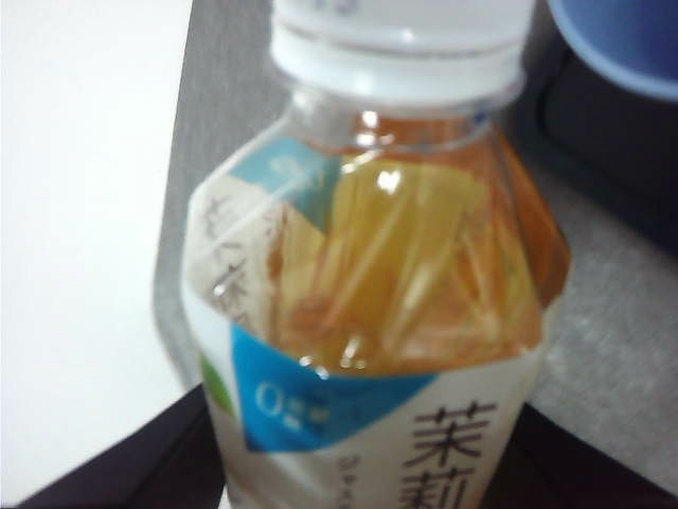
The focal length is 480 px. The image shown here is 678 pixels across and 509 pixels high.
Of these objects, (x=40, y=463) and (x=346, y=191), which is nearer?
(x=346, y=191)

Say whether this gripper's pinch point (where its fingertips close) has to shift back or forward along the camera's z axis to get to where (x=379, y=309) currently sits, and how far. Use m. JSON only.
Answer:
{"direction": "forward", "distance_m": 0.080}

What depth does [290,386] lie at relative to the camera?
2.59 inches

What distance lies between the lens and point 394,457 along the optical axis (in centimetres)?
6.4

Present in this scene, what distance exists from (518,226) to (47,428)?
77.5 cm

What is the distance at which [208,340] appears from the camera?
7.4cm

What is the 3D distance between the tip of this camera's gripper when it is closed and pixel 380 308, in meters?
0.082

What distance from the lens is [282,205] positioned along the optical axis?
248 mm

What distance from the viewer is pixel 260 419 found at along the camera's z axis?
67mm

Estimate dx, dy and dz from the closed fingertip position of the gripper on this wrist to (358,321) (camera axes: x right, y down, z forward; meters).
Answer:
(0.004, -0.002, 0.074)

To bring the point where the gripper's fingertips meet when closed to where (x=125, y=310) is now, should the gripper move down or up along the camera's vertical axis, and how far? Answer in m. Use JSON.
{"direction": "down", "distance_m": 0.055}

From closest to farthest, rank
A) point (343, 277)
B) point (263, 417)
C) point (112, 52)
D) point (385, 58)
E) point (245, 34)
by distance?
point (263, 417)
point (343, 277)
point (385, 58)
point (245, 34)
point (112, 52)

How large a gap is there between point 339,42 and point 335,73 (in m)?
0.017

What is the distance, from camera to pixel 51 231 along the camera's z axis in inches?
23.96

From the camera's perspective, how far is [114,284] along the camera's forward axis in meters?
0.709

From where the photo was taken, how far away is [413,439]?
65mm

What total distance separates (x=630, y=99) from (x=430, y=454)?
0.661 ft

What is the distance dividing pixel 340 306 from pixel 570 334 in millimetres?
117

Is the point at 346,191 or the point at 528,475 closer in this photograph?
the point at 528,475

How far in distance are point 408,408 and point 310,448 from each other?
0.58 inches

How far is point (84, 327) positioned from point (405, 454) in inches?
30.45

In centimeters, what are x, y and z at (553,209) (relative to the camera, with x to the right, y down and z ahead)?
(10.2, -2.3, 23.9)

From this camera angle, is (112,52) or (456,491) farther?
(112,52)

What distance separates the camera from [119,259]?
0.686 meters

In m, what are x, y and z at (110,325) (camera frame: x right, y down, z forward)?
(-0.362, 0.107, 0.741)

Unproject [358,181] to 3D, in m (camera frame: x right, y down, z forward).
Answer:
(0.006, -0.038, 0.248)

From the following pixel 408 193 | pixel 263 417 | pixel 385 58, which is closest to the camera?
pixel 263 417
